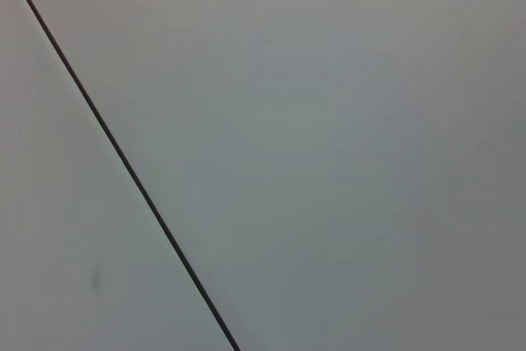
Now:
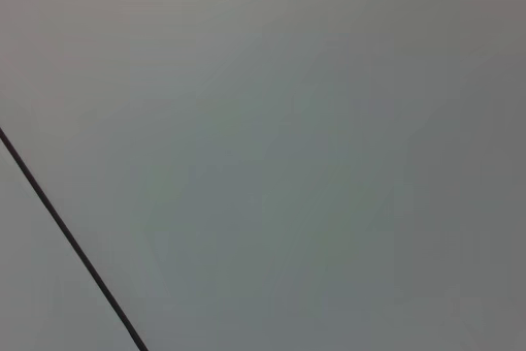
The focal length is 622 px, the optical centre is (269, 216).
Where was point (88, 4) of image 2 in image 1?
[243, 113]
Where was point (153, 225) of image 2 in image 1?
[300, 320]
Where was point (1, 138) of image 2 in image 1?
[166, 235]
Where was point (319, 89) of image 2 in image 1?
[461, 189]
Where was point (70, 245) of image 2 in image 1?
[225, 336]
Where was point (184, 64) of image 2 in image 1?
[329, 166]
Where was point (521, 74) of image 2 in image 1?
out of view
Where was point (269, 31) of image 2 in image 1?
[410, 133]
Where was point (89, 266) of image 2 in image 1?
out of view
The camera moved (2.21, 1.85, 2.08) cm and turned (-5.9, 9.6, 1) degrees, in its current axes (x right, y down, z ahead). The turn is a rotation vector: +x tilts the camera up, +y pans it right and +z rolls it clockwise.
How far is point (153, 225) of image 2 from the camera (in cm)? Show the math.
Same point in image 1: (300, 320)
Lens distortion: small
With the camera's turn undone = (300, 320) rotated by (5.9, -9.6, -1) degrees = (197, 256)
Disparity in x = 197 − 153 = 44 px
Pixels from centre = 197 − 269 = -72 px
Depth = (focal length × move right − pixels from centre × move ahead) ÷ disparity = (622 × 2.21 − (-72) × 2.08) ÷ 44 = (1374.62 − (-149.76)) ÷ 44 = 1524.38 ÷ 44 = 34.6 cm
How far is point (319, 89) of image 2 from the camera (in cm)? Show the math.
Same point in image 1: (461, 189)
Lens distortion: small
With the camera's turn undone = (461, 189) rotated by (5.9, -9.6, -1) degrees = (352, 124)
Disparity in y = 124 − 89 = 35 px
Pixels from centre = 124 − 216 = -92 px
Depth = (focal length × move down − pixels from centre × move ahead) ÷ disparity = (622 × 1.85 − (-92) × 2.08) ÷ 35 = (1150.7 − (-191.36)) ÷ 35 = 1342.06 ÷ 35 = 38.3 cm
